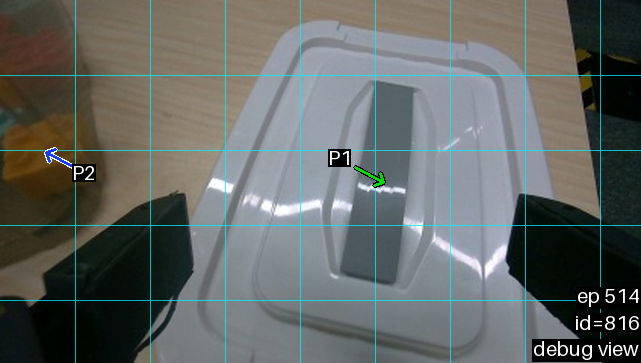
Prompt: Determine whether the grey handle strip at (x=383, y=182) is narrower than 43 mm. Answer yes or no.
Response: Yes.

